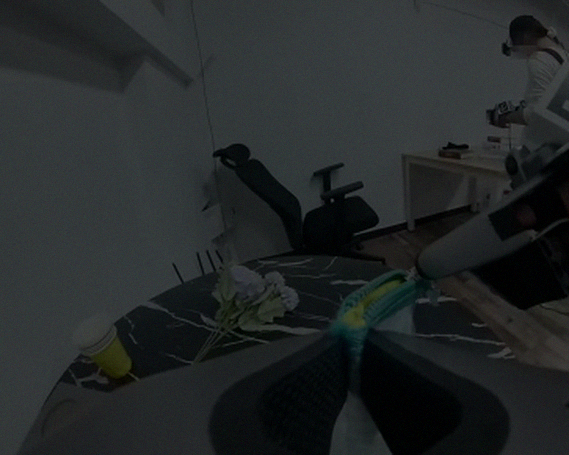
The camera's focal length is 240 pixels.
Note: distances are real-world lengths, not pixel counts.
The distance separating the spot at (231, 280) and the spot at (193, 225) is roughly 38.8 in.
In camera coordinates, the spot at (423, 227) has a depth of 78.7 in.
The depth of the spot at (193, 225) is 51.9 in.
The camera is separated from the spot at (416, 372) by 2.5 in.
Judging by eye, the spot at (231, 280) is 16.7 in from the camera.
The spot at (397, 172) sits 72.5 in from the camera.
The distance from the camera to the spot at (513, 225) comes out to 3.8 in.
